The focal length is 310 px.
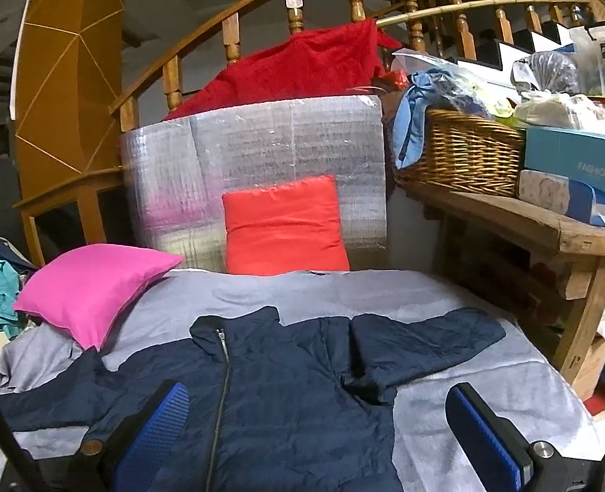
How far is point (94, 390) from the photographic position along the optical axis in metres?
0.40

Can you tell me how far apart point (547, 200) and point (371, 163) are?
2.125ft

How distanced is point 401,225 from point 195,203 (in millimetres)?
798

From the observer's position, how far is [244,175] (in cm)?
111.6

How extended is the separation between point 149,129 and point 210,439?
1084 millimetres

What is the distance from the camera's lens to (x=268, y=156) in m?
1.10

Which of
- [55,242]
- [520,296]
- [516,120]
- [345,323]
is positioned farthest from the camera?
[55,242]

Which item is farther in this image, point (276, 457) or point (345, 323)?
point (345, 323)

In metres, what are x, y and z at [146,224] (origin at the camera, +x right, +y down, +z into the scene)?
(-0.626, -0.105, 1.139)

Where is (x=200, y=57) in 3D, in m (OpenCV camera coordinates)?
(-1.370, -2.584, 3.470)

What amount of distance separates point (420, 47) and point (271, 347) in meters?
1.29

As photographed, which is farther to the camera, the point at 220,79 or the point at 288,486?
the point at 220,79

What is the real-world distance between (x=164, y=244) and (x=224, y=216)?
0.28 m

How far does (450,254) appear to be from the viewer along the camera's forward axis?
1.19m

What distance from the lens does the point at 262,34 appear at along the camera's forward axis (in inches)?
116.97

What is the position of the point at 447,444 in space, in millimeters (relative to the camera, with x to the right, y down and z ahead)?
(188, 251, 309)

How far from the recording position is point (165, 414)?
8.7 cm

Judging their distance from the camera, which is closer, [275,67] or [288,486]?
[288,486]

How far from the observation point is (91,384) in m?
0.40

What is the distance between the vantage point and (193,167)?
1.09 meters

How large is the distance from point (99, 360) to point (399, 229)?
1.09 meters

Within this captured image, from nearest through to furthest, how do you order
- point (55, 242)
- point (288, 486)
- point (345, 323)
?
point (288, 486)
point (345, 323)
point (55, 242)

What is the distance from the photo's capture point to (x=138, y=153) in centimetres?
105.4
